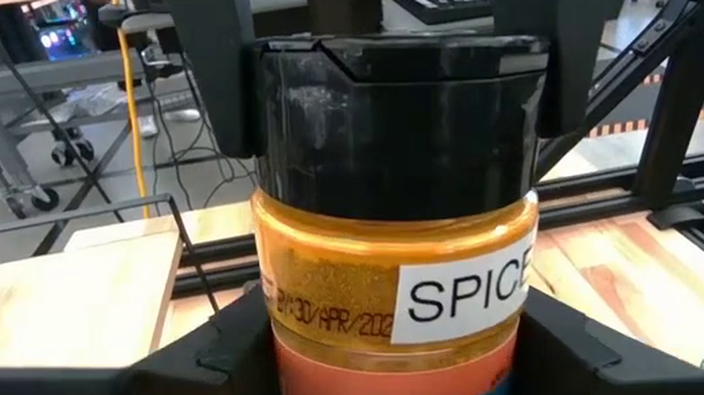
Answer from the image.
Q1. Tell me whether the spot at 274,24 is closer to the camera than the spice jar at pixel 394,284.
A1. No

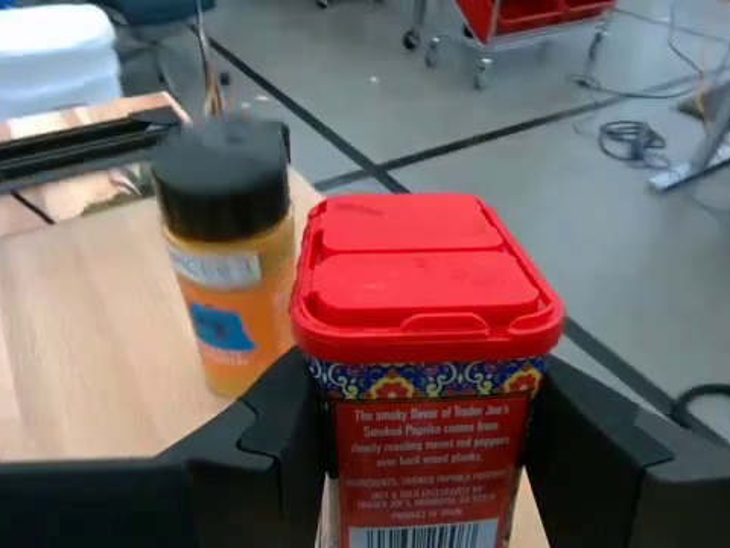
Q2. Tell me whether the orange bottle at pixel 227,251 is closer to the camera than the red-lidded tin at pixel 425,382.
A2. No

